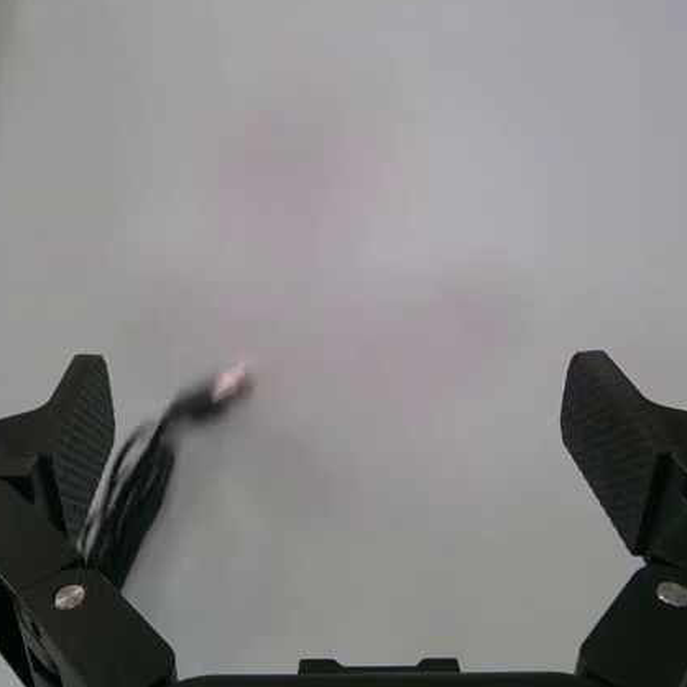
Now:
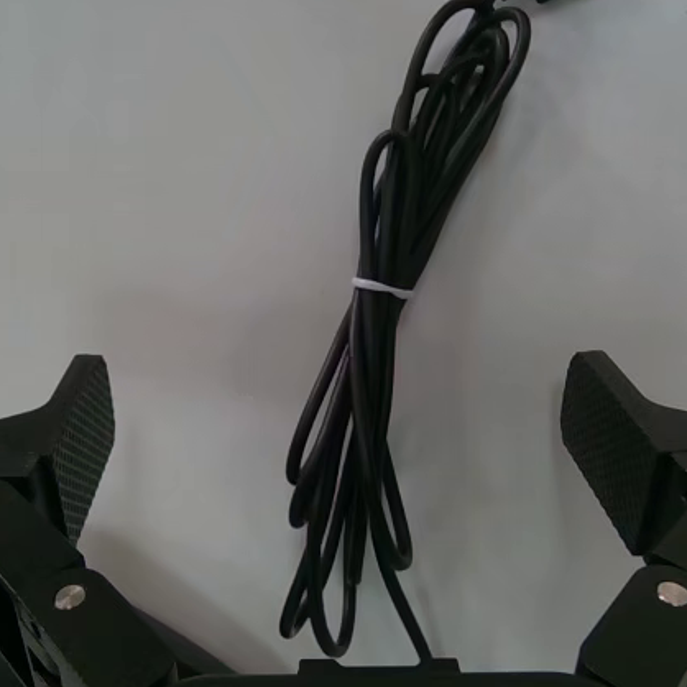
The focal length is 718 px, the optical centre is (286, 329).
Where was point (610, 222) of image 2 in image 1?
[268, 577]
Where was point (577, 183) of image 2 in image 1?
[250, 552]
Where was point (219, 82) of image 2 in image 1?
hidden
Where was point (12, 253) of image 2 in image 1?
out of view
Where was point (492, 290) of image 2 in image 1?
[200, 619]
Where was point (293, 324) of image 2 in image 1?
hidden
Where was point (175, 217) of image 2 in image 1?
hidden
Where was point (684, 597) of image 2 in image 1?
on the gripper
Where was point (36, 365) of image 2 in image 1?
out of view
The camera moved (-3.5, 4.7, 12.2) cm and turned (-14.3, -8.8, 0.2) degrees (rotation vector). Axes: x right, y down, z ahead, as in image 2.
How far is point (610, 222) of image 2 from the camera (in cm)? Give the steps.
Match in image 1: (268, 577)
Lens distortion: small
Without the rotation = (268, 577) rotated by (14.3, 8.8, -0.2) degrees = (378, 389)
Shift in x = 378 - 610 = -232 px
Pixels from centre = 378 - 286 = 92 px
Depth = (focal length * move right - pixels from centre * move ahead) / shift = (718 * (-3.5) - 92 * 12.2) / (-232) = (-2513 - 1122.4) / (-232) = -3635.4 / (-232) = 15.7 cm
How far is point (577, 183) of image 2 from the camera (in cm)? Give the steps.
Match in image 1: (250, 552)
Lens distortion: small
Without the rotation = (250, 552) rotated by (14.3, 8.8, -0.2) degrees = (361, 366)
Shift in x = 361 - 577 = -216 px
Pixels from centre = 361 - 286 = 75 px
Depth = (focal length * move right - pixels from centre * move ahead) / shift = (718 * (-3.5) - 75 * 12.2) / (-216) = (-2513 - 915) / (-216) = -3428 / (-216) = 15.9 cm
